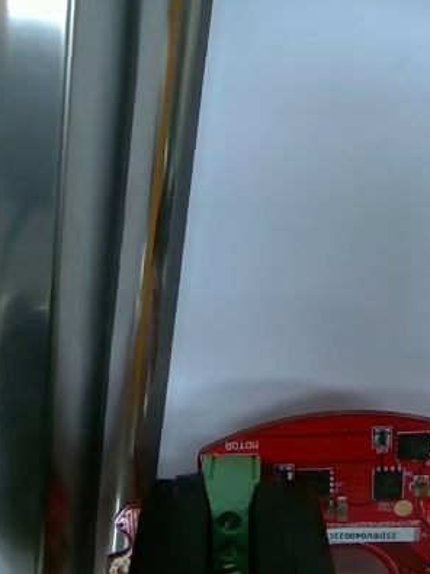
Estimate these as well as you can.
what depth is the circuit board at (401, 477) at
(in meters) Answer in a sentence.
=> The circuit board at (401, 477) sits 0.122 meters from the camera.
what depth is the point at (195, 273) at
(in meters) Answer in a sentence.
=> The point at (195, 273) sits 0.111 meters from the camera.
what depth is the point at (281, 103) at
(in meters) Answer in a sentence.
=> The point at (281, 103) sits 0.101 meters from the camera.
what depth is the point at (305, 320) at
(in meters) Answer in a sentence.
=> The point at (305, 320) sits 0.115 meters from the camera.
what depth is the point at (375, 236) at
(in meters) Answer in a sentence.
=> The point at (375, 236) sits 0.110 meters from the camera.
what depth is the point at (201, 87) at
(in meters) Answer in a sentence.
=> The point at (201, 87) sits 0.100 meters from the camera.
